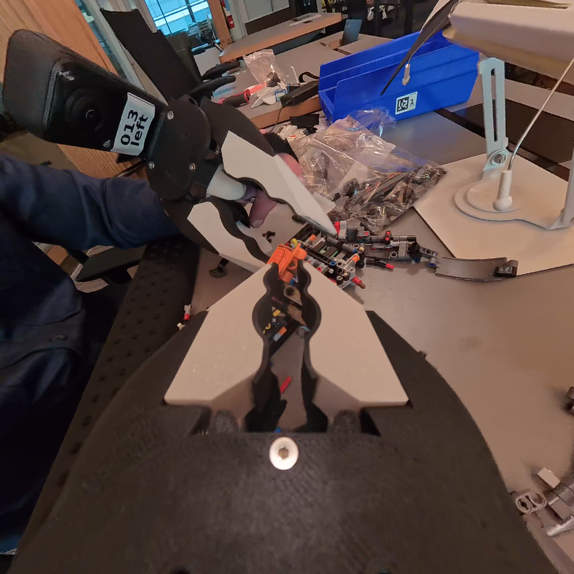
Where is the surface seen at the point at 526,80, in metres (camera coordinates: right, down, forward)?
(1.431, -1.230, 1.437)

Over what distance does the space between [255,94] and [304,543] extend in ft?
3.552

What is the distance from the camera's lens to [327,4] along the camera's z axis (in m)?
3.879

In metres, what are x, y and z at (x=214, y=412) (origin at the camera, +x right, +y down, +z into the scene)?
(-0.019, 0.032, 0.062)

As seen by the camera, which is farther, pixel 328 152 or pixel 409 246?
pixel 328 152

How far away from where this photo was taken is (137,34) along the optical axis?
3.627 feet

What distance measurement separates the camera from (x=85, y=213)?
0.365 meters

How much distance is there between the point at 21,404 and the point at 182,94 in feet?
5.205

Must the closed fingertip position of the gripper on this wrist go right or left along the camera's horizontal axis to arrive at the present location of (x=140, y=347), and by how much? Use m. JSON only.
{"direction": "left", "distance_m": 0.165}

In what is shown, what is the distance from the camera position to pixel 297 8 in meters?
4.565

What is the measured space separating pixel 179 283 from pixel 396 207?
30.6cm

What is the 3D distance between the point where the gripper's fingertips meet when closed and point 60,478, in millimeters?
262

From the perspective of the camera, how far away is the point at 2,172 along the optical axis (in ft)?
1.010

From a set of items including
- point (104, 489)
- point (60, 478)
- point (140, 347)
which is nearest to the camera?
point (104, 489)

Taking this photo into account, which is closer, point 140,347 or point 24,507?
point 140,347

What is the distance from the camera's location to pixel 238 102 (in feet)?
2.672

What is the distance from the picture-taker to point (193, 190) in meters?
0.187

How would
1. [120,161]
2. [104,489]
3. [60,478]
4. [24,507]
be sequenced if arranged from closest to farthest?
[104,489] < [60,478] < [24,507] < [120,161]

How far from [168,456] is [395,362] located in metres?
0.064

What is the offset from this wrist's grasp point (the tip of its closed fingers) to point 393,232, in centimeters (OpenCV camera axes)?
(14.0, -5.7, 16.4)

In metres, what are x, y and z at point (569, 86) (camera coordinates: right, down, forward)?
(1.414, -1.005, 1.206)

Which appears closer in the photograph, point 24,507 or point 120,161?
point 24,507

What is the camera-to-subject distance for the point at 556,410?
0.554 feet

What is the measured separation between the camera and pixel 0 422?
240mm

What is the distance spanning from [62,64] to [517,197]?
1.380ft

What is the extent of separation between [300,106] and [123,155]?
47.9cm

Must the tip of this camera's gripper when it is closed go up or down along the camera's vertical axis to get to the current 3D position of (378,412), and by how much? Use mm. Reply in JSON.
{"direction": "down", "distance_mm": 47}
